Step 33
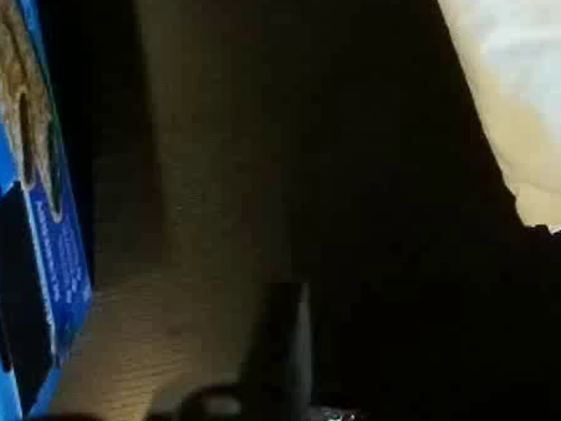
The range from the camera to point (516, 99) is 0.44 meters.
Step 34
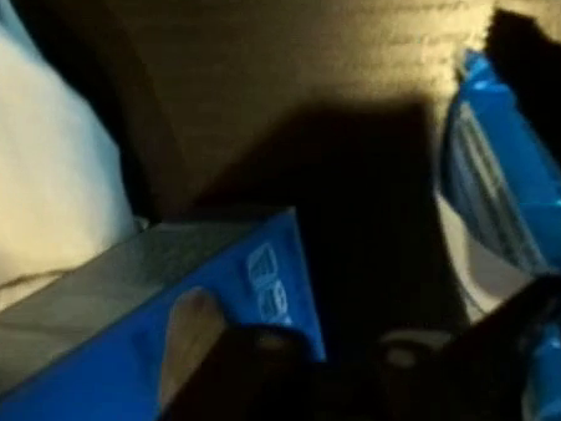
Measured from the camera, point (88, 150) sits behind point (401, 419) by 0.17 meters.
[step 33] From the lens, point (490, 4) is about 0.43 meters away.
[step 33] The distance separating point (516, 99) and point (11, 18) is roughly 0.23 meters.
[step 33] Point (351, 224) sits 0.50 meters from the camera.
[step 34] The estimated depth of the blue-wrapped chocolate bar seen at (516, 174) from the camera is 0.17 meters.
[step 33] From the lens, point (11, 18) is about 0.38 meters away.
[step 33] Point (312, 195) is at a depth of 0.49 meters.
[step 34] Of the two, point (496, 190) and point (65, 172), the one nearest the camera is point (496, 190).
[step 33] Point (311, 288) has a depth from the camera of 0.51 meters.
